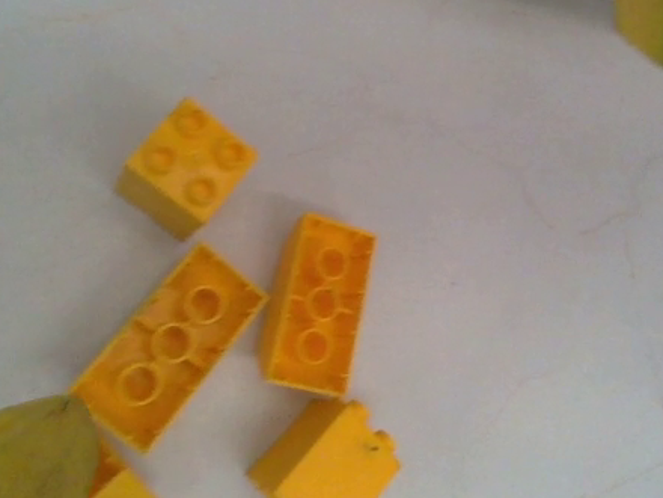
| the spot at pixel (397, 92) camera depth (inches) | 11.0 |
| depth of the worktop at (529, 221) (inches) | 11.9 |
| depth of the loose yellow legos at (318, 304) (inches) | 9.1 |
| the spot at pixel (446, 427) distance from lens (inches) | 10.4 |
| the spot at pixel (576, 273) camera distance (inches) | 12.2 |
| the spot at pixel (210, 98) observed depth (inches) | 9.5 |
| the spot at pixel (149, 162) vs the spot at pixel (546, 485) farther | spot at pixel (546, 485) |
